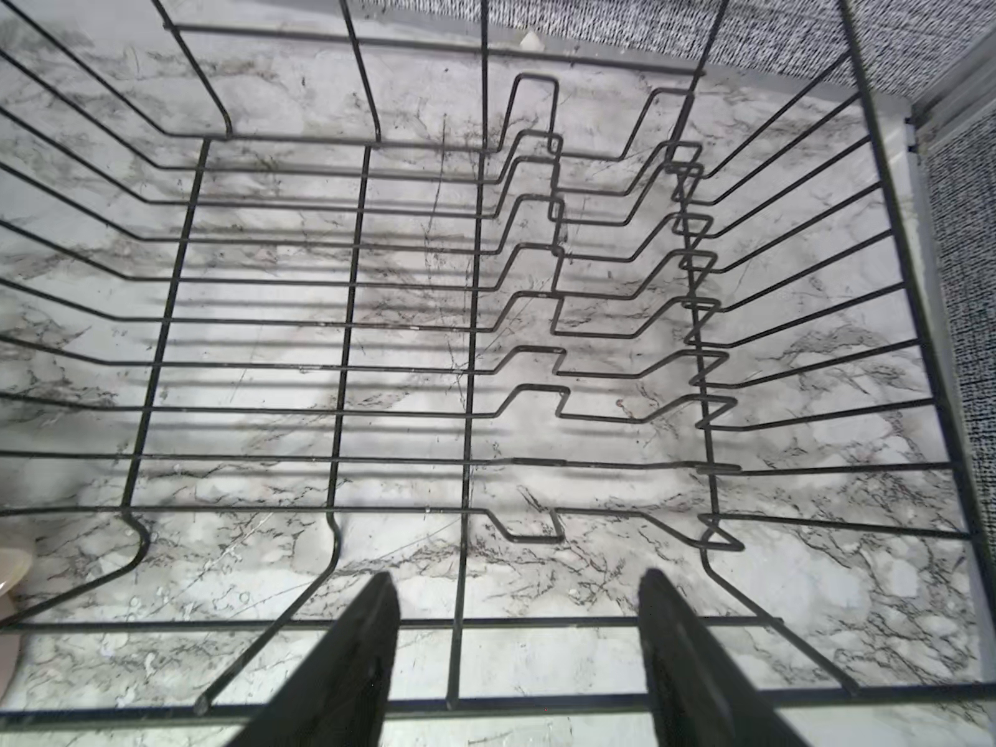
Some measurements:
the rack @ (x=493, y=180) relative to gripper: Left: 0.5 inches, then up: 2.3 inches, then forward: 11.1 inches.
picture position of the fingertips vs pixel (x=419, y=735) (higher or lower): Higher.
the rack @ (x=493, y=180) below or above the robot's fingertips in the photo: Above.
